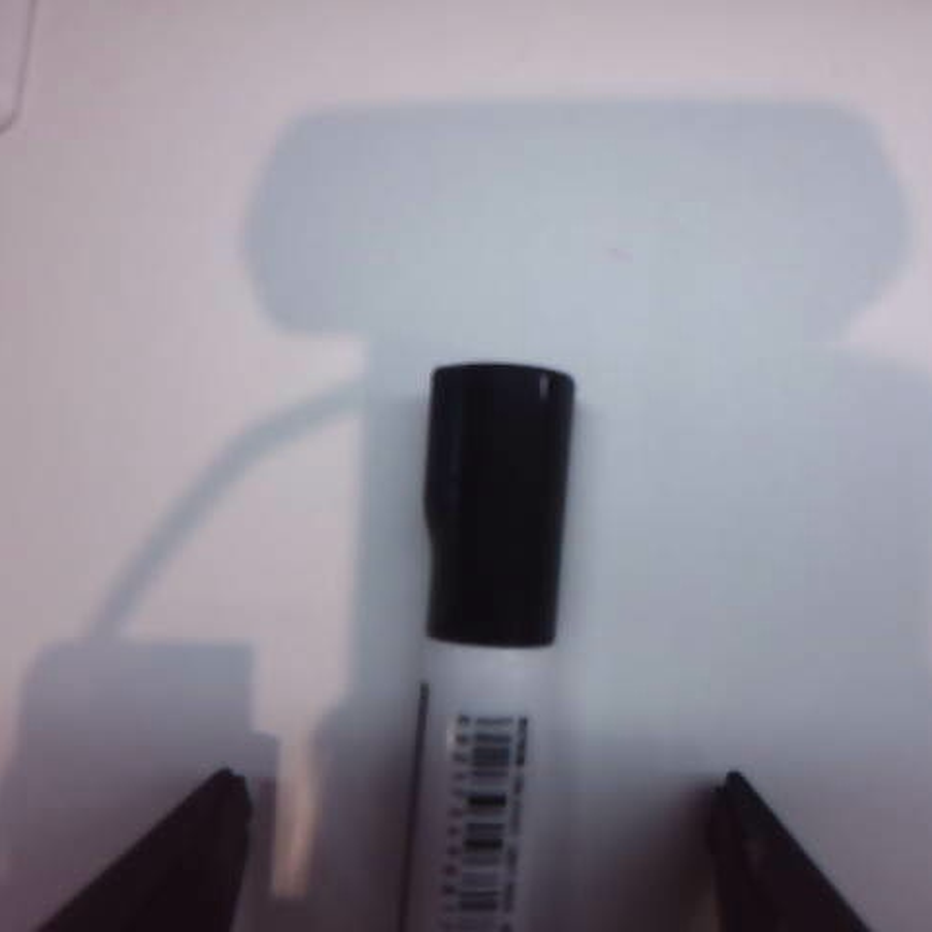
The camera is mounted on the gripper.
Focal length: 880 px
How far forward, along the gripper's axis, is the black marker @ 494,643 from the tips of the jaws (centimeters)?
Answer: 1.0 centimeters
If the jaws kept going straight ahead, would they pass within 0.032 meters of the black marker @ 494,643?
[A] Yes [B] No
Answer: A
